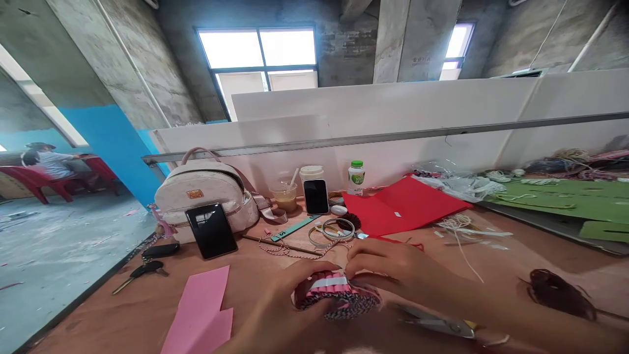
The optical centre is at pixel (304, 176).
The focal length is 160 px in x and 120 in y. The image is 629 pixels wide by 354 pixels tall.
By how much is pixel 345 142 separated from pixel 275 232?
0.441 meters

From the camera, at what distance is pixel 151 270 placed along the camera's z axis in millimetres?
355

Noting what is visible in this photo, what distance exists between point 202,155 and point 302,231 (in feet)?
1.474

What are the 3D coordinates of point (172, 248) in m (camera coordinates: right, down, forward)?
(-0.358, 0.258, 0.422)

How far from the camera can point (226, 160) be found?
58.9 cm

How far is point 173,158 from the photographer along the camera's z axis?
0.514m

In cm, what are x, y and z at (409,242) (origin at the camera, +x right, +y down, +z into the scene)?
(25.8, 21.4, 38.0)

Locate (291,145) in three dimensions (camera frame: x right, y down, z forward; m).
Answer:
(-0.042, -0.139, 0.529)

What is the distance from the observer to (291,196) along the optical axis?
20.81 inches

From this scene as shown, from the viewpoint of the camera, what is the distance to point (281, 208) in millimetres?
532

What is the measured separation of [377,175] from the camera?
2.321 feet

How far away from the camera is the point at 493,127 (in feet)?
1.988

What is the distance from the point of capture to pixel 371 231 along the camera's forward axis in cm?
42.1

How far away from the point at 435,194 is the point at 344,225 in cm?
35.3

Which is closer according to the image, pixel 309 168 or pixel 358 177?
pixel 309 168

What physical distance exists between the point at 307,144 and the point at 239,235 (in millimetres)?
432

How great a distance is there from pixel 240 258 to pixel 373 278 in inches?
12.15

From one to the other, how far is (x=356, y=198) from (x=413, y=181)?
238 mm

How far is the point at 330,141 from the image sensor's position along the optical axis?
21.11 inches
